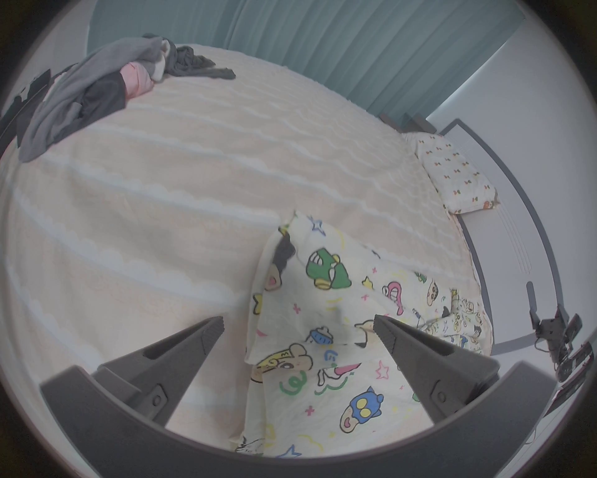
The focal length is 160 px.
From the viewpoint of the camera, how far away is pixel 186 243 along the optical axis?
115mm

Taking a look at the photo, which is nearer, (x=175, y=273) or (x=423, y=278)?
(x=175, y=273)

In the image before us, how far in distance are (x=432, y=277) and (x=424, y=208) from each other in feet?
0.807

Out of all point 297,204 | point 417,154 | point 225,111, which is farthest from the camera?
point 417,154

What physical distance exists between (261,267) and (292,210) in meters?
0.072

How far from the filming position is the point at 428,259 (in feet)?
0.922

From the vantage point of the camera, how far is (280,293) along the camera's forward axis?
0.431ft

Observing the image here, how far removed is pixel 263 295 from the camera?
0.402 ft

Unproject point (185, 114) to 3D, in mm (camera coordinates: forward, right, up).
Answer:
(177, -173, 190)

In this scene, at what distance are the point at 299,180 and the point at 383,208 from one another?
0.168 metres

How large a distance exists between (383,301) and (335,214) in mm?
122

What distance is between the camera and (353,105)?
0.721 metres

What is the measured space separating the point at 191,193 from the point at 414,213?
1.451ft

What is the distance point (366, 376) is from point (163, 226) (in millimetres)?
233

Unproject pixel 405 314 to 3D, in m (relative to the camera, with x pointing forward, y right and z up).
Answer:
(0.175, 0.142, -0.100)

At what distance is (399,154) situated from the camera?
1.853 feet

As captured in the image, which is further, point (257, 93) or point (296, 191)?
point (257, 93)

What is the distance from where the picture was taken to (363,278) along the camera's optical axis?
0.177 meters

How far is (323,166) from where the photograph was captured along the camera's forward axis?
24.2cm

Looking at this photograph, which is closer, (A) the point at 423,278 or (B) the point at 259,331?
(B) the point at 259,331

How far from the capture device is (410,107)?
39.21 inches

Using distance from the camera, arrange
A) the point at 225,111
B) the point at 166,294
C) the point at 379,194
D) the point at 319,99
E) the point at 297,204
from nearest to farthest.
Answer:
1. the point at 166,294
2. the point at 297,204
3. the point at 225,111
4. the point at 379,194
5. the point at 319,99

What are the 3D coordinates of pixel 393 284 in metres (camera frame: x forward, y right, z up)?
(0.198, 0.133, -0.063)
